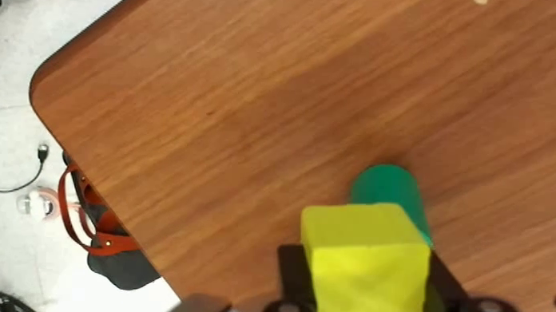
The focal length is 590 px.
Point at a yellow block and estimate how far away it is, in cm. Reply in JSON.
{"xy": [367, 282], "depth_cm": 14.7}
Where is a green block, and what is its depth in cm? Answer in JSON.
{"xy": [389, 184], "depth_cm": 23.7}
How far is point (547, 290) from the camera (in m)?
0.265
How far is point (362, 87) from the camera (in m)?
0.241
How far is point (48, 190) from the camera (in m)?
1.157
